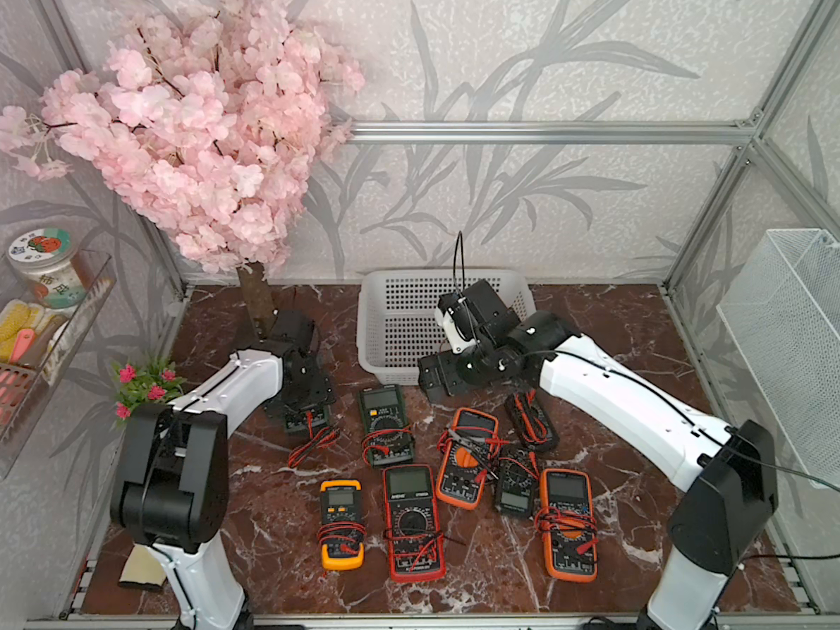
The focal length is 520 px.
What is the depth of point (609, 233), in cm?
118.1
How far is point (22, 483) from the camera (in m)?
0.78
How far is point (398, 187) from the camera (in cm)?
107.9
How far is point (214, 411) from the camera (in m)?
0.53
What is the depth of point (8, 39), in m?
0.75
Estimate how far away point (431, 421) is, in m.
1.00
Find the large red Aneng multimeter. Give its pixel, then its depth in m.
(416, 547), 0.808 m
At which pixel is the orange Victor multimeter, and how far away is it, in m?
(472, 437), 0.916 m
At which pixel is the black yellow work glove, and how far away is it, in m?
(141, 567), 0.826 m
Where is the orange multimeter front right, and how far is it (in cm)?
(567, 521), 83.8 cm
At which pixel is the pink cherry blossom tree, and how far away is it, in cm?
(221, 111), 60.5 cm
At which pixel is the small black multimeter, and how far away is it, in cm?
(517, 469), 88.8 cm
